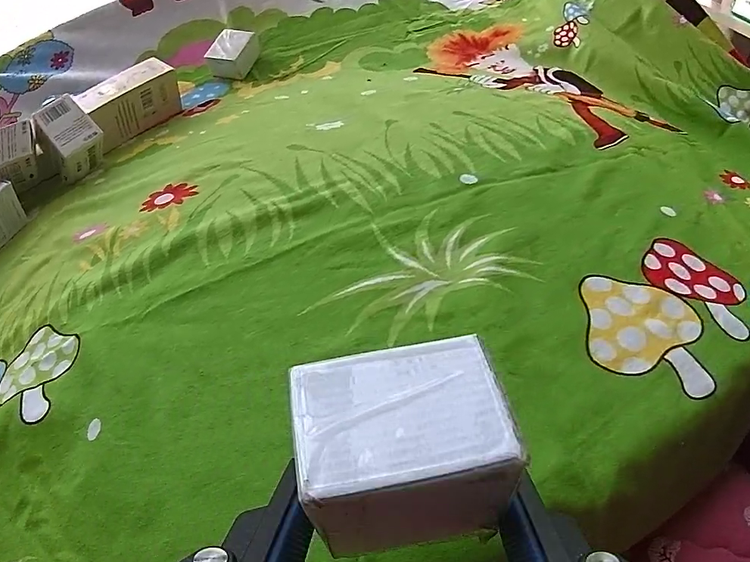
* **the cartoon-print cloth @ (507, 148) depth (from camera):** 28.0 cm
* **more distant of the little white cube box @ (233, 53) / the plain white carton @ (406, 439):** The little white cube box
* **camera range to the barcode @ (61, 107):** 27.2 cm
